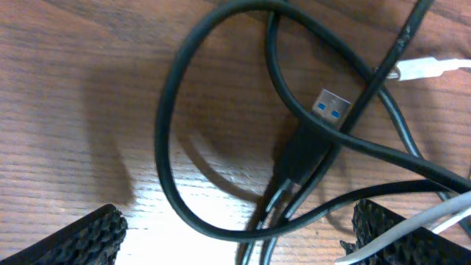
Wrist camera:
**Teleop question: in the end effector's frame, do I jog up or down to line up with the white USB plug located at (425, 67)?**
up

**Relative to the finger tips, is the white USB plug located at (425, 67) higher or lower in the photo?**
higher

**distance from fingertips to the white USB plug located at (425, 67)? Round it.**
0.11 meters

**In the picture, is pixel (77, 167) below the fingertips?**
no

